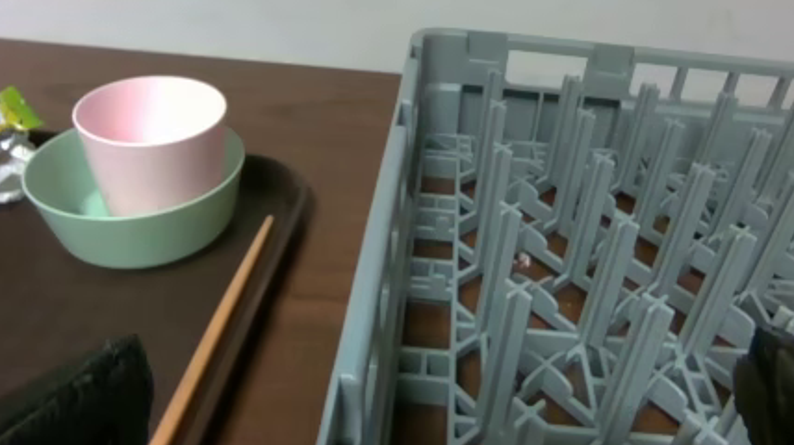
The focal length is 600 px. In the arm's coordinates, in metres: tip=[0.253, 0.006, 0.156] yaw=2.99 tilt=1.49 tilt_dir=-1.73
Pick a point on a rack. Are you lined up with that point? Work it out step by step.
Rack: pixel (681, 258)
Where the gripper would land if lowered straight down: below the image
Error right in the image ≈ 0.144 m
Error up in the image ≈ 0.201 m
Image right, in the arm's axes = (cos(yaw), sin(yaw)) = (cos(2.99), sin(2.99)) = (-0.989, 0.151)
Image up, in the arm's axes = (-sin(yaw), cos(yaw)) = (-0.151, -0.989)
Move = error right × image right + error up × image up = 0.144 × (-0.989, 0.151) + 0.201 × (-0.151, -0.989) = (-0.173, -0.177) m
New position = tip + move = (0.253, 0.006) + (-0.173, -0.177) = (0.080, -0.171) m
Length of the move = √((-0.173)² + (-0.177)²) = 0.248 m
Lined up (within 0.02 m)? 0.248 ≥ 0.02, so no
